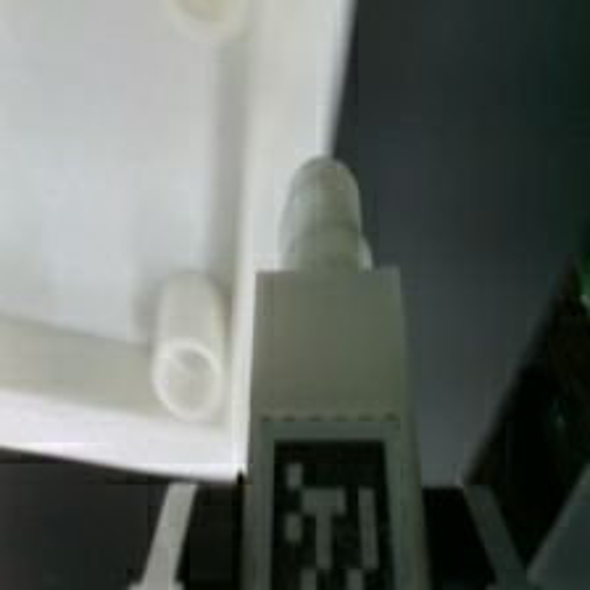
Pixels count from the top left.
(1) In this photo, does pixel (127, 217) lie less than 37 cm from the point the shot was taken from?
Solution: yes
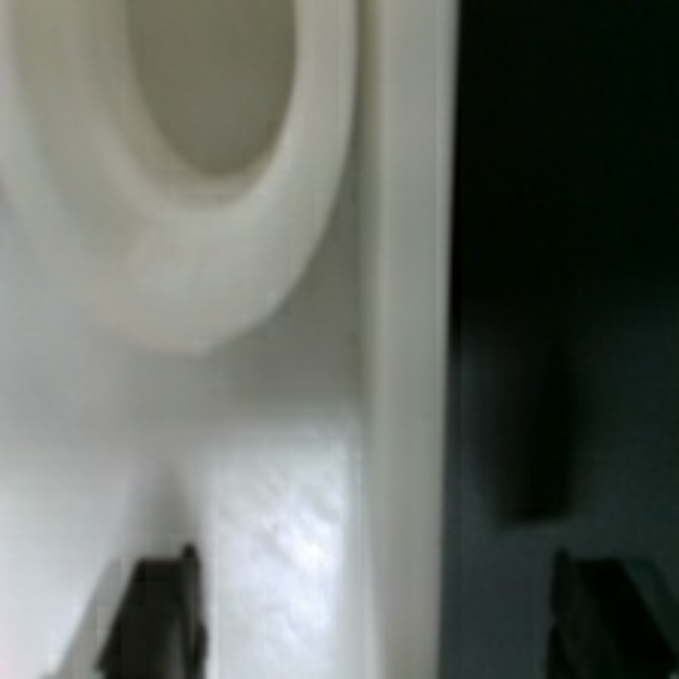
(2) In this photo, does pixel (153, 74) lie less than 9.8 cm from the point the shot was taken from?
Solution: yes
